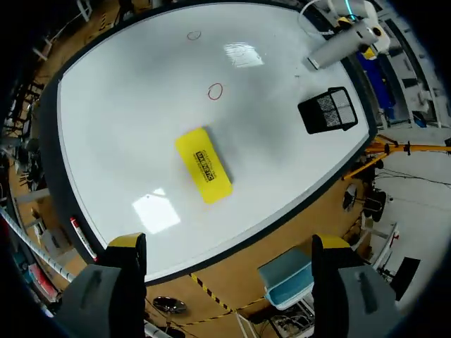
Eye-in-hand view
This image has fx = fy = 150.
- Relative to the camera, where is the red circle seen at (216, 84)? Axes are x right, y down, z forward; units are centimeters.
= (-2.3, -15.9, 23.3)
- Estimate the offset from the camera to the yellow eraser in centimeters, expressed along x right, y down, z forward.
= (-5.0, -3.6, 20.9)
